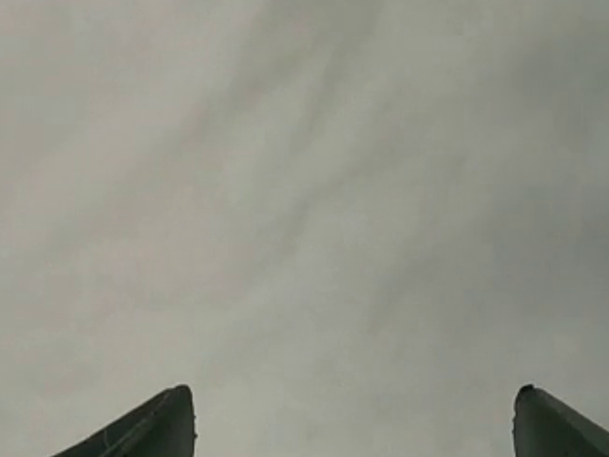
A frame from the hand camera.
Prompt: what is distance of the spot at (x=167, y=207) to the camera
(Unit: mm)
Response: 273 millimeters

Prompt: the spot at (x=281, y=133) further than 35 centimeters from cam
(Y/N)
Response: N

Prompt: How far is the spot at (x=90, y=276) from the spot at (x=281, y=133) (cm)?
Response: 10.7 centimeters

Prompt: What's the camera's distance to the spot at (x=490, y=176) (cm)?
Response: 21.6 centimeters

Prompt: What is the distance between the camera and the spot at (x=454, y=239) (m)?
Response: 0.225 meters

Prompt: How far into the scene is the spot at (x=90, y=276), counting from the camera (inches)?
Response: 11.8 inches

